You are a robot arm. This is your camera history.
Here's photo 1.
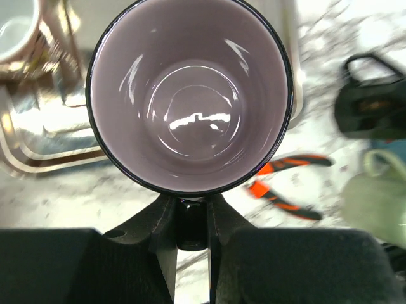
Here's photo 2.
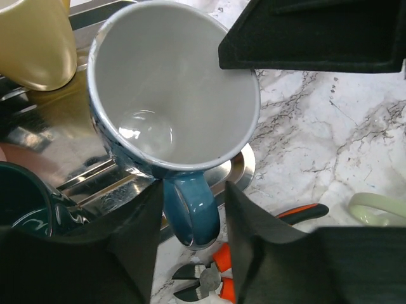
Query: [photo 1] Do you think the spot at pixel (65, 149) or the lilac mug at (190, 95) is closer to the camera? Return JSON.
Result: {"estimate": "lilac mug at (190, 95)"}
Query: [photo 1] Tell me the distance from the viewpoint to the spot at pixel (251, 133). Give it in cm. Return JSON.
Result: {"estimate_cm": 13.3}
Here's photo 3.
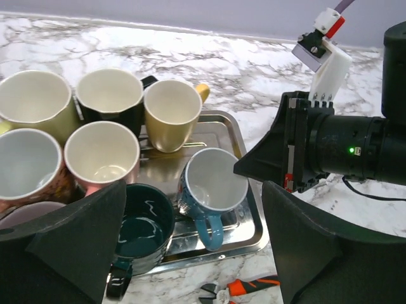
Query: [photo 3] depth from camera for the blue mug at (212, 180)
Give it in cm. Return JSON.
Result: {"estimate_cm": 35.7}
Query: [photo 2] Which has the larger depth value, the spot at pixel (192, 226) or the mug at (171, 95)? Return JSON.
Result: {"estimate": "mug at (171, 95)"}
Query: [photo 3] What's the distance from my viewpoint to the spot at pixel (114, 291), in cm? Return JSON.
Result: {"estimate_cm": 24.4}
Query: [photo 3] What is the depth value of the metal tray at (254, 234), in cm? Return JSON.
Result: {"estimate_cm": 38.6}
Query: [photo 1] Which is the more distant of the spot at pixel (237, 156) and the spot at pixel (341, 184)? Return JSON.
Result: {"estimate": "spot at pixel (341, 184)"}
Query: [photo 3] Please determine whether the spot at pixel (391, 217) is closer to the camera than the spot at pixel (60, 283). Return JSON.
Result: {"estimate": false}
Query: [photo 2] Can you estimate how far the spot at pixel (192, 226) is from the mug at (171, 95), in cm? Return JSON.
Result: {"estimate_cm": 9.3}
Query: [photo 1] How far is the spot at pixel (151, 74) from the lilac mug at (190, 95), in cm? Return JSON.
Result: {"estimate_cm": 2.4}
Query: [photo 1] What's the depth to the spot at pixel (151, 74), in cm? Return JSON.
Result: {"estimate_cm": 13.4}
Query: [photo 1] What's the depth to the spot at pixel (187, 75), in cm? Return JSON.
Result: {"estimate_cm": 14.0}
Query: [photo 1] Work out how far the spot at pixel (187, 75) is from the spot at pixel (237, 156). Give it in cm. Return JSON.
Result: {"estimate_cm": 5.3}
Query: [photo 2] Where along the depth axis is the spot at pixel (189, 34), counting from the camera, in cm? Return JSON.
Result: {"estimate_cm": 13.3}
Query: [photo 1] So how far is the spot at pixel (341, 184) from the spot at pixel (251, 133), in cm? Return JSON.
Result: {"estimate_cm": 30.2}
